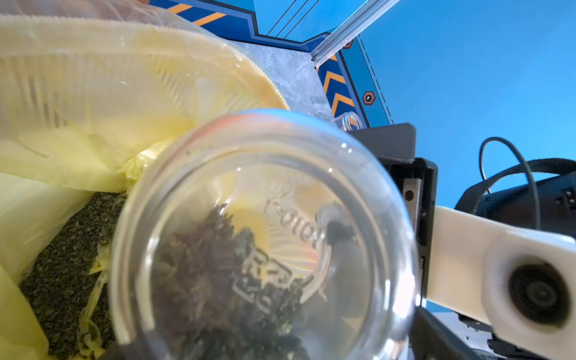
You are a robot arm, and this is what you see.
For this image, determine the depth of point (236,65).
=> 21.6 centimetres
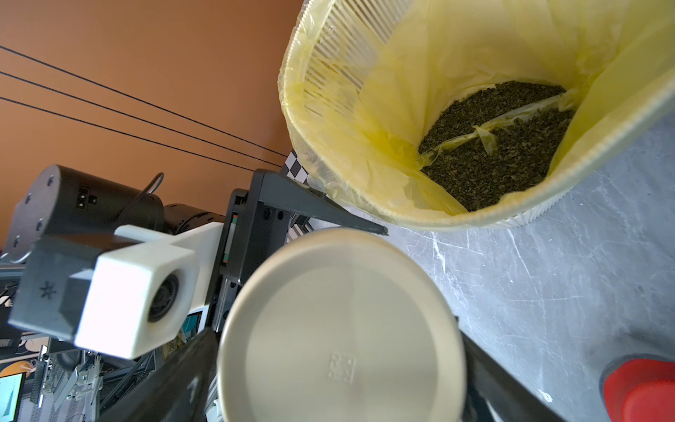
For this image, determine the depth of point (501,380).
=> 6.8 centimetres
